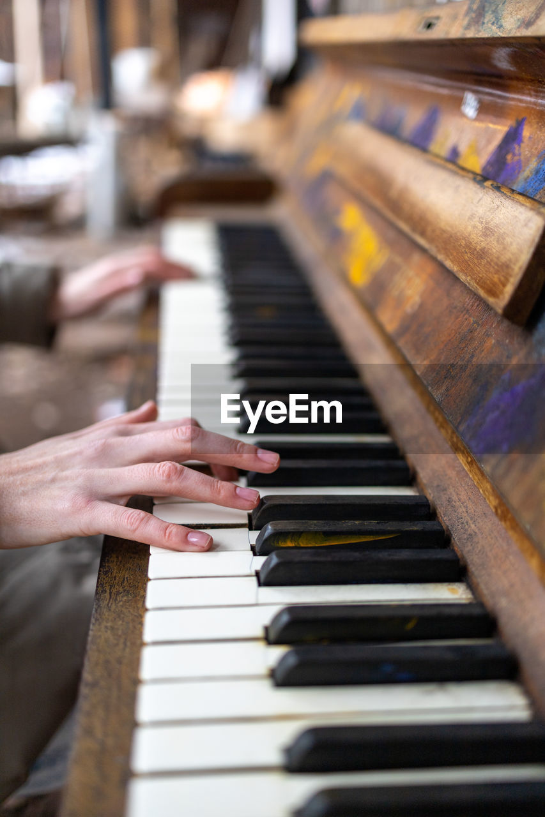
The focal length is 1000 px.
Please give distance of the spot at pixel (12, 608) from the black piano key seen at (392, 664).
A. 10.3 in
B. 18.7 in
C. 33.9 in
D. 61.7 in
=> A.
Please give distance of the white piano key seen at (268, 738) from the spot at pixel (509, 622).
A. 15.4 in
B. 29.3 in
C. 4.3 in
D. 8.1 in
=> C.
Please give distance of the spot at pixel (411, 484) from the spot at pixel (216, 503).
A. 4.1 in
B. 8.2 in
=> A.
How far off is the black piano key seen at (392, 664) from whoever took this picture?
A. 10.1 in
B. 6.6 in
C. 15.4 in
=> C.
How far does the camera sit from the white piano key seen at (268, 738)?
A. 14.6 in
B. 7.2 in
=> A.
